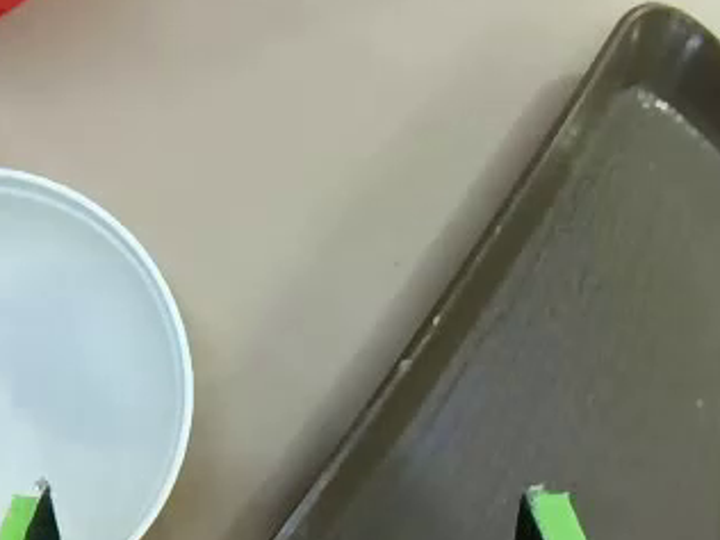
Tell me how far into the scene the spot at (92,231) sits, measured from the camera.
Maybe 20.4 cm.

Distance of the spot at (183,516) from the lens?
Its depth is about 23.6 cm.

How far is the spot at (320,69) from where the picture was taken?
Roughly 27.1 cm.

